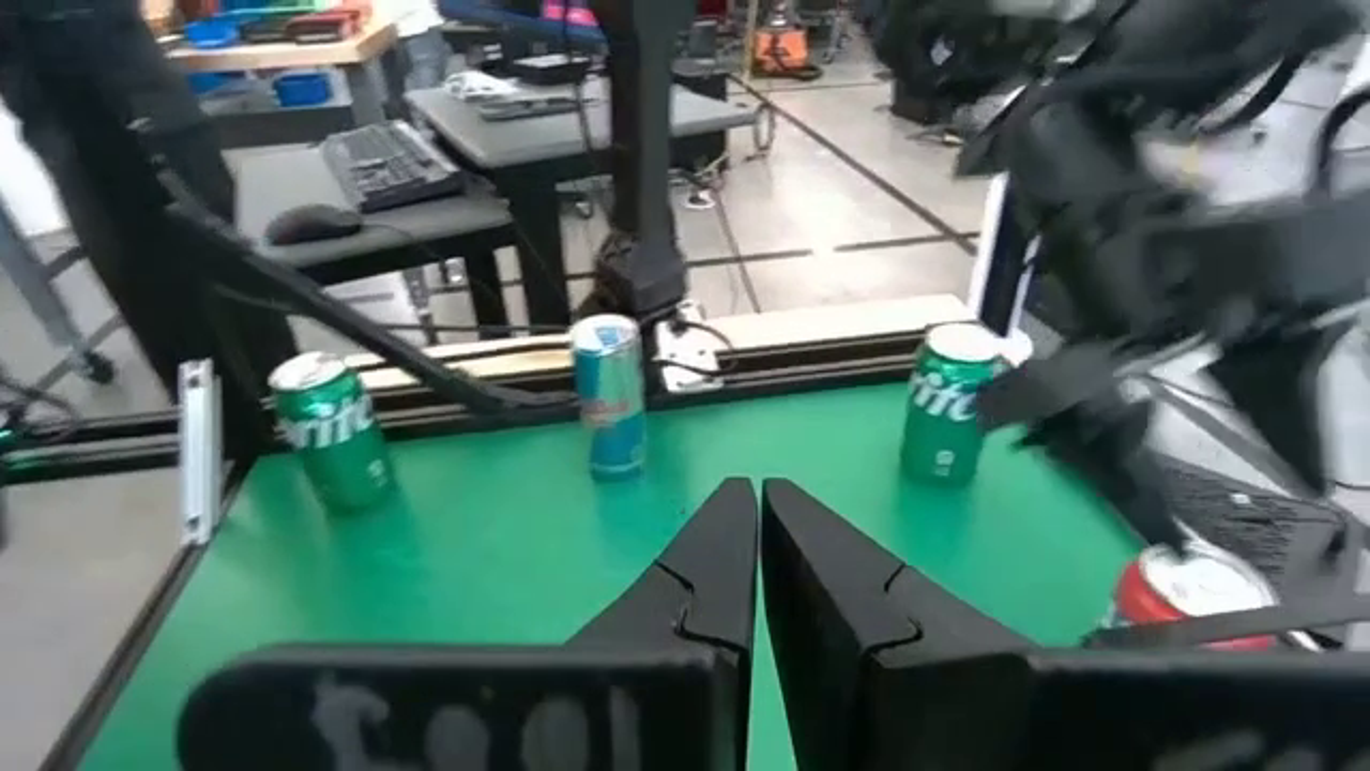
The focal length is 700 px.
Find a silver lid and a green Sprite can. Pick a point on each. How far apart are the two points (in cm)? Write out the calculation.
Silver lid: pixel (315, 367), depth: about 53.9 cm
Green Sprite can: pixel (957, 363), depth: about 51.6 cm
Gap across the image: about 49.2 cm
Depth gap = 53.9 - 51.6 = 2.3 cm
Total distance = sqrt(gap across the image^2 + depth gap^2) = sqrt(49.2^2 + 2.3^2) = 49.3 cm
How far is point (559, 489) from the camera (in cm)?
59.9
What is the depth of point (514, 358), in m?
0.747
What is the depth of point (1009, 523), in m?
0.546
